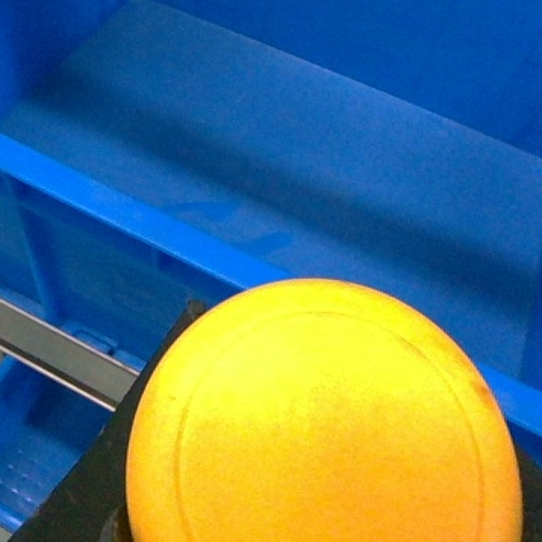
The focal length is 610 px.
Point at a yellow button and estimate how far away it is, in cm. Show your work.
Pixel: (324, 414)
Edges: (137, 411), (500, 411)
Apparent size = 500 - 137 = 363 px
Physical size: about 3.9 cm
Distance = focal length * physical size / apparent size = 610 * 3.9 / 363 = 6.6 cm
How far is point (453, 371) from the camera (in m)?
0.06
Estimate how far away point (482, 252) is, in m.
0.43
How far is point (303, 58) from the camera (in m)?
0.52
